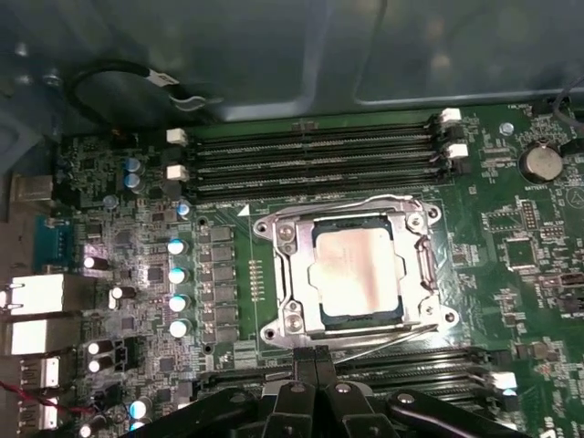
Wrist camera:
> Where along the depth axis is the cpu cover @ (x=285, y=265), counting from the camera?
The cpu cover @ (x=285, y=265) sits about 0.188 m away.
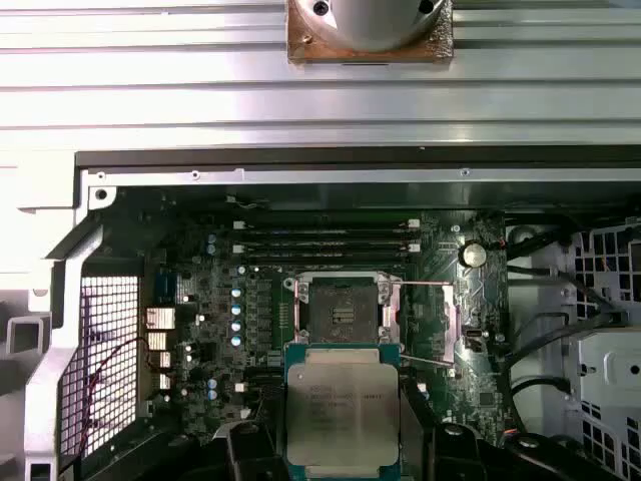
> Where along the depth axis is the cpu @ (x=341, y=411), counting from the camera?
The cpu @ (x=341, y=411) sits about 0.151 m away.
